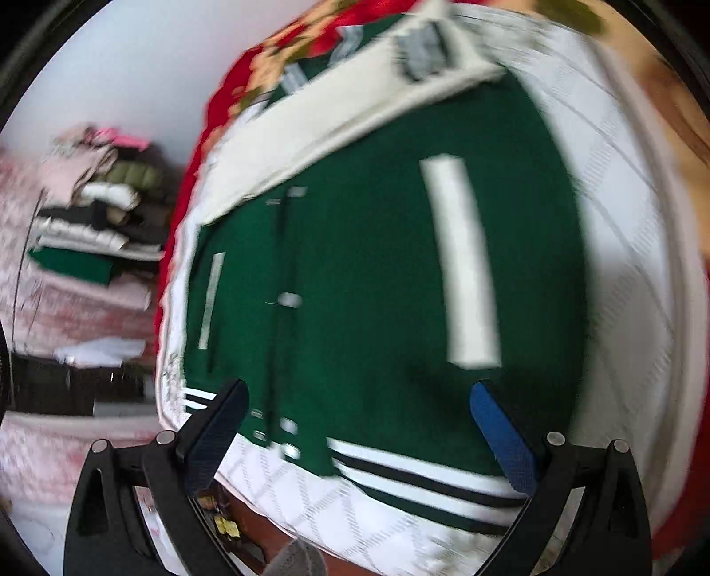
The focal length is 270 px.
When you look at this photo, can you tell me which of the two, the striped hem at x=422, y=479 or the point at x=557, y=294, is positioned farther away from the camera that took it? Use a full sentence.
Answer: Comparing the striped hem at x=422, y=479 with the point at x=557, y=294, the object at greater depth is the striped hem at x=422, y=479.
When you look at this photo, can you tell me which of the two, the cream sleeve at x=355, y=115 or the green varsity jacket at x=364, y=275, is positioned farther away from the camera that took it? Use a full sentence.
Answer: Comparing the cream sleeve at x=355, y=115 with the green varsity jacket at x=364, y=275, the object at greater depth is the cream sleeve.
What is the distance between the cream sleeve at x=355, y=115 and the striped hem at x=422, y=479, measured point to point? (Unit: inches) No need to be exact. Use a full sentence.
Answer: The vector from the cream sleeve at x=355, y=115 to the striped hem at x=422, y=479 has a length of 16 in.
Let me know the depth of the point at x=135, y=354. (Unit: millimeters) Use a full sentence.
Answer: In camera coordinates, the point at x=135, y=354 has a depth of 1300 mm.
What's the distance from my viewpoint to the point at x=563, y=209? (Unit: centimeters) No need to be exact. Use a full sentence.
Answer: Looking through the camera, the point at x=563, y=209 is about 16 cm away.
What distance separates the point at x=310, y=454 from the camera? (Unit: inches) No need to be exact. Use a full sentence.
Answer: In this image, the depth of the point at x=310, y=454 is roughly 10 in.
